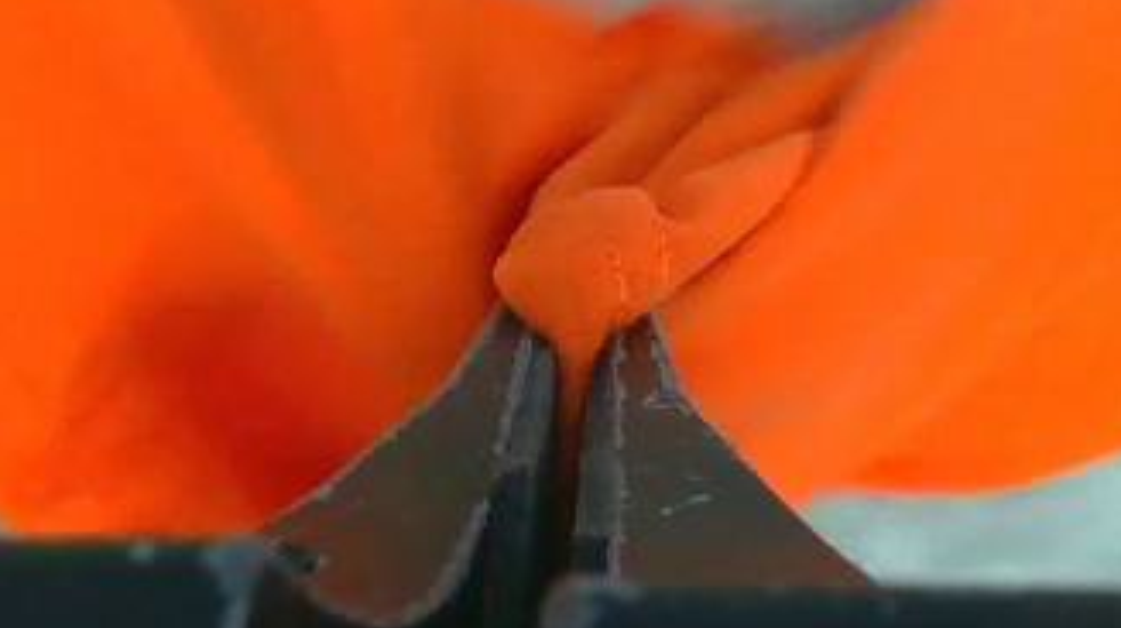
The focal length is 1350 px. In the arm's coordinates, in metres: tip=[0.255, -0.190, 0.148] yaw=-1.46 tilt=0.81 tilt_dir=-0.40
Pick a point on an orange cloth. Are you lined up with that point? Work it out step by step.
Orange cloth: pixel (155, 145)
Where the gripper would land if lowered straight down: (312, 128)
Offset right in the picture: about -0.029 m
Offset up in the picture: about -0.001 m
Picture right, in the arm's axes = (cos(yaw), sin(yaw)) = (cos(-1.46), sin(-1.46)) = (0.111, -0.994)
Picture up, in the arm's axes = (-sin(yaw), cos(yaw)) = (0.994, 0.111)
Move = offset right * picture right + offset up * picture up = -0.029 * (0.111, -0.994) + (-0.001) * (0.994, 0.111) = (-0.004, 0.029) m
New position = tip + move = (0.255, -0.190) + (-0.004, 0.029) = (0.251, -0.161) m
Length of the move = sqrt((-0.004)^2 + 0.029^2) = 0.029 m
Lined up (within 0.02 m)? 0.029 >= 0.02, so no
